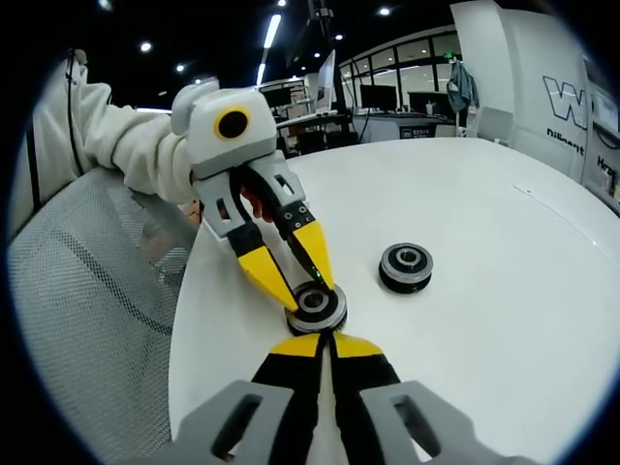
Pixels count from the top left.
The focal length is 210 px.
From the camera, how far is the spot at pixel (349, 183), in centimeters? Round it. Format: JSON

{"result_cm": 33}

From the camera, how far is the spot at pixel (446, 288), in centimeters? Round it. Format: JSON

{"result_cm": 14}

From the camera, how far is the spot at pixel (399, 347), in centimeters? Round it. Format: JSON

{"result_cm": 11}

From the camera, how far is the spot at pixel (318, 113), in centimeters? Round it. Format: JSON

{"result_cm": 61}

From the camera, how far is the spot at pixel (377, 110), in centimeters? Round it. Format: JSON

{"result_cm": 228}

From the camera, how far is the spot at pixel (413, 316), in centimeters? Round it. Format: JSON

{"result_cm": 12}

